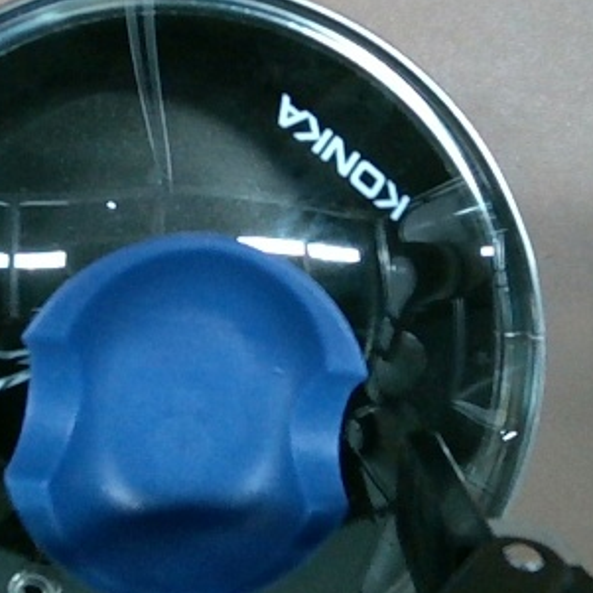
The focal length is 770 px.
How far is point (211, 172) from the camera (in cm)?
20.1
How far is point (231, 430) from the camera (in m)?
0.13
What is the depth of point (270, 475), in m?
0.13
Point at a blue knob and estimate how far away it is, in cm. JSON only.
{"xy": [186, 434], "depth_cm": 12.5}
